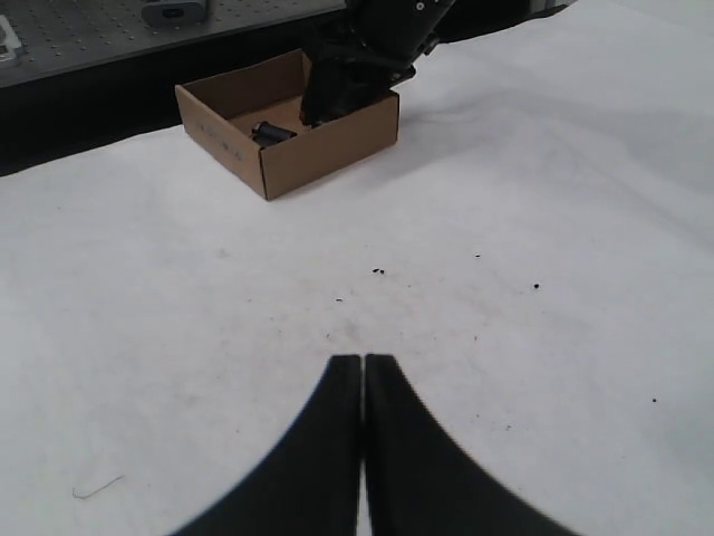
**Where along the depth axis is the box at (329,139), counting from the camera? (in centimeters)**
46.2

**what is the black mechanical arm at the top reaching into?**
it's reaching into the open brown cardboard box.

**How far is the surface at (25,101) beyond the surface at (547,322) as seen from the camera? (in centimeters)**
17.4

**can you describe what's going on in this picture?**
a mostly bare white surface with a few dark specks and marks fills most of the view, and an open brown cardboard box sits near the far edge. a black mechanical arm or gripper reaches down into the box, where there's a dark object. the tips of two dark gripper fingers show at the bottom, and part of a dark perforated panel is at the top left.

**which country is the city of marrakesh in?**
marrakesh is in morocco.

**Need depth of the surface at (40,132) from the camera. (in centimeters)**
54.2

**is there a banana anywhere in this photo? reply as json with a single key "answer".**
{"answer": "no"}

